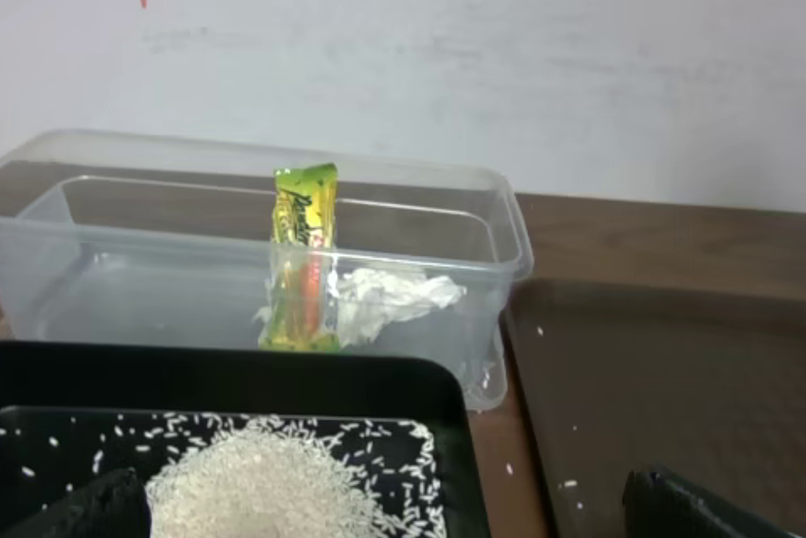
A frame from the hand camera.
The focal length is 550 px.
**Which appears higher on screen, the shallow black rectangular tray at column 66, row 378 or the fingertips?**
the shallow black rectangular tray at column 66, row 378

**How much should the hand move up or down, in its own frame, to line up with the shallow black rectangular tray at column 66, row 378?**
down by 9.7 centimetres

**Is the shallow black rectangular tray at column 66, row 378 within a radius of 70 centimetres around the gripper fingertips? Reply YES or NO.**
YES

